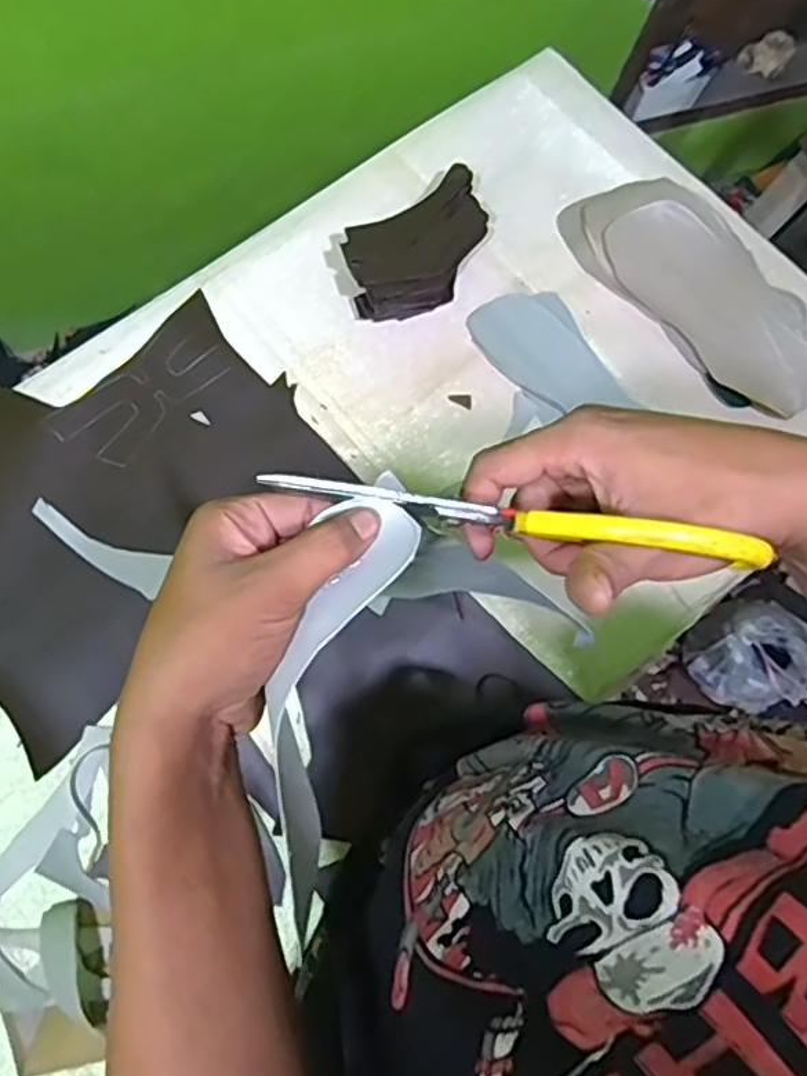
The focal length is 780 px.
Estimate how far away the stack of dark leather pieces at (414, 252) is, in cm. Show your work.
Edges: (353, 298), (489, 218)
True size: about 17.1 cm
Apparent size = sqrt((489 - 353)^2 + (298 - 218)^2) = 158 px
Depth = focal length * true size / apparent size = 780 * 17.1 / 158 = 84.4 cm
